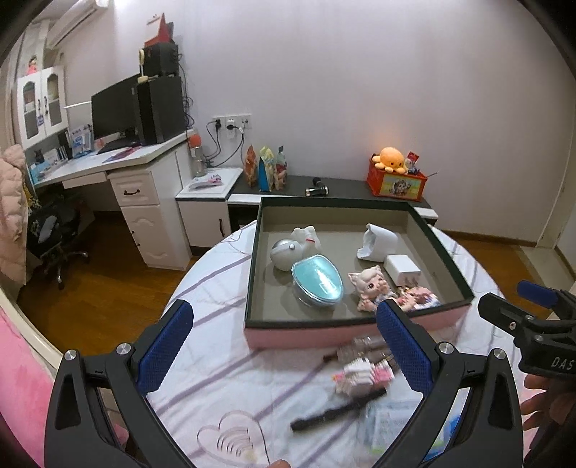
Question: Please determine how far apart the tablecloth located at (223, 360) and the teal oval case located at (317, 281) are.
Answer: 14.2 cm

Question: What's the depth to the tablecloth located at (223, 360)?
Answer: 20.7 cm

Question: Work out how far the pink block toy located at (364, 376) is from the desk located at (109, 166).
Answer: 125.4 cm

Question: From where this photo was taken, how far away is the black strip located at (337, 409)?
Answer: 15.8 cm

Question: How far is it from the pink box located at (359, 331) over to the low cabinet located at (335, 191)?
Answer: 109.8 cm

